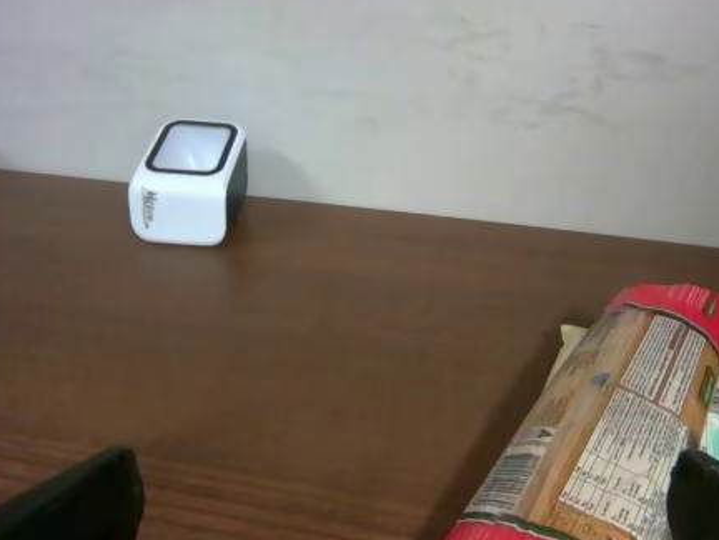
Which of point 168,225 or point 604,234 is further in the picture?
point 604,234

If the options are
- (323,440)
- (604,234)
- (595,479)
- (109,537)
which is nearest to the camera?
(109,537)

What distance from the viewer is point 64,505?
0.255 feet

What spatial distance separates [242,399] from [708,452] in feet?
0.877

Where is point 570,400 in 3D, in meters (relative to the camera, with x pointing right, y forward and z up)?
(0.113, 0.280, -0.070)

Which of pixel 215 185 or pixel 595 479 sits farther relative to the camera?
pixel 215 185

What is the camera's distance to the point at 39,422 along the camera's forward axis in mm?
330

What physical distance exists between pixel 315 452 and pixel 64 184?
506 millimetres

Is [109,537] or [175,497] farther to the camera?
[175,497]

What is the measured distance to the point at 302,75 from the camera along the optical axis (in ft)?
1.899

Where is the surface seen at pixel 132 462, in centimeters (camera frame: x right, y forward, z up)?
(-4.0, 9.7, -3.4)

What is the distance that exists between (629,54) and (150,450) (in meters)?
0.535

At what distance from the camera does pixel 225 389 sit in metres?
0.359

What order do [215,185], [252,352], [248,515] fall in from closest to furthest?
[248,515] → [252,352] → [215,185]

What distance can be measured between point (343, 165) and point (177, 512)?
0.424 meters

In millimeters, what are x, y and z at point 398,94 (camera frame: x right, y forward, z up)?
(42, 570, 185)

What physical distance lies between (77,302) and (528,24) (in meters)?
0.474

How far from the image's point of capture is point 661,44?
50.3 cm

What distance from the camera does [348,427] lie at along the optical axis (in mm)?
332

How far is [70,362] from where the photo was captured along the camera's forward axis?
377mm

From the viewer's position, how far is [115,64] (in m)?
0.607

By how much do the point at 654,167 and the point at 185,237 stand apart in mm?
490

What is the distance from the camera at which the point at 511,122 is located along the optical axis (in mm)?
563
